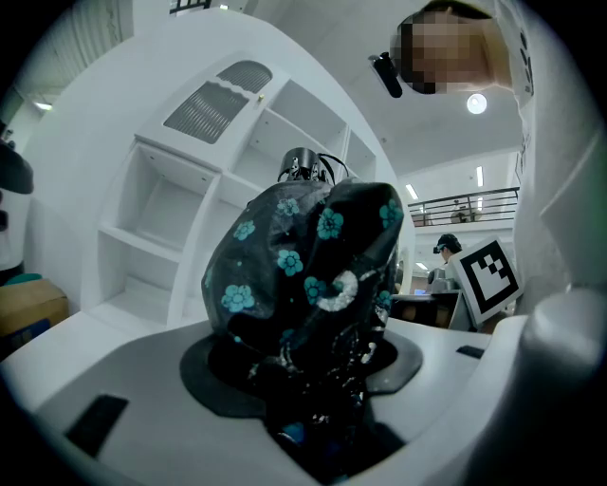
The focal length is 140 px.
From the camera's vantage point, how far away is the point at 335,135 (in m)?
0.784

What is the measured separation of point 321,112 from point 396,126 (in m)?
4.093

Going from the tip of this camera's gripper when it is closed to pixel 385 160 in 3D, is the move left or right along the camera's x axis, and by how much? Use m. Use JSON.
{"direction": "right", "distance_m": 1.057}

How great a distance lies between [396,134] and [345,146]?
4.288 metres

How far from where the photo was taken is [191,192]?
511 mm

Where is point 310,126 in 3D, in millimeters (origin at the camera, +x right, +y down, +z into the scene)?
(60, -729, 769)

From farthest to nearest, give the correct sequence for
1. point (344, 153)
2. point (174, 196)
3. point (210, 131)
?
point (344, 153) > point (174, 196) > point (210, 131)

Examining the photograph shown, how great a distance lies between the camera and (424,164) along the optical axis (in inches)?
136.80

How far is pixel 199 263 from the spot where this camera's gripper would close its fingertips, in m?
0.618

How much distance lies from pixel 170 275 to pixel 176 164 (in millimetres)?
443

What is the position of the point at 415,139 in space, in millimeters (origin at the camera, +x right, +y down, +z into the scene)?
(3274, -2918, 2914)

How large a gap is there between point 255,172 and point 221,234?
35.9 centimetres

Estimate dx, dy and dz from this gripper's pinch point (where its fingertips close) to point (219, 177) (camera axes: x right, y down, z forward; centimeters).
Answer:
(-24.6, -23.8, 25.6)

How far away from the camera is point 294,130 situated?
51.8 cm

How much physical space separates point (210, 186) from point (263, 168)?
421 millimetres

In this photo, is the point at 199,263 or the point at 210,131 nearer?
the point at 210,131

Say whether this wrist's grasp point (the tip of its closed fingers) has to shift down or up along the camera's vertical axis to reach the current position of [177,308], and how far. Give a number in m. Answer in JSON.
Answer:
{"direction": "down", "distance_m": 0.159}

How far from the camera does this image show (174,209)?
47.3 cm

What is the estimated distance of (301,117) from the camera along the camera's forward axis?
2.348ft

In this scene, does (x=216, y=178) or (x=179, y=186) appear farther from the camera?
(x=179, y=186)

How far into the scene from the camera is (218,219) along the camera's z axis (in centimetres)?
58.3

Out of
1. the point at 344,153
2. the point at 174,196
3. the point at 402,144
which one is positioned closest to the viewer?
the point at 174,196

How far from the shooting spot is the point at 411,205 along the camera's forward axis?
4.126 metres

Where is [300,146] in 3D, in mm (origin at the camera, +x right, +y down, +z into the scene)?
(-5, -443, 601)

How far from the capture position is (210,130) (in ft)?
1.084

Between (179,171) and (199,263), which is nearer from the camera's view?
(179,171)

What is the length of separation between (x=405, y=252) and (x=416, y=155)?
4088 millimetres
